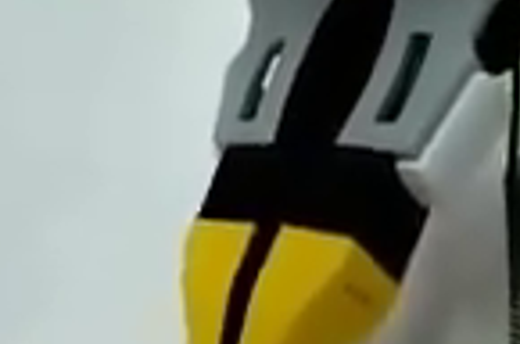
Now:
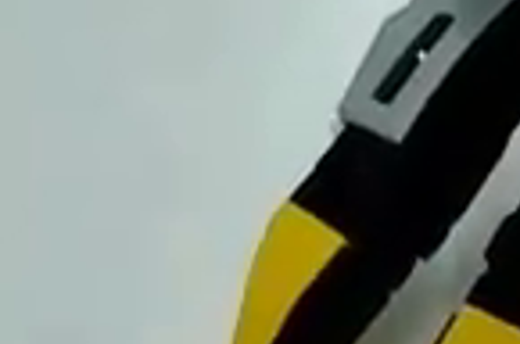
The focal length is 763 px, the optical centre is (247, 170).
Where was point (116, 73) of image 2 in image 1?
out of view
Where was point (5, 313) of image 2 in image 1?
out of view
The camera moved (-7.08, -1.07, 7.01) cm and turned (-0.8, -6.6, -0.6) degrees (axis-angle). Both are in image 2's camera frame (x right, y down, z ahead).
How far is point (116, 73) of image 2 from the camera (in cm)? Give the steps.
Match in image 1: out of view, so can't triangulate
Depth ≈ 27.8 cm
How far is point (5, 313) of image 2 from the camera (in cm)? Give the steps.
Match in image 1: out of view, so can't triangulate
Depth ≈ 18.8 cm
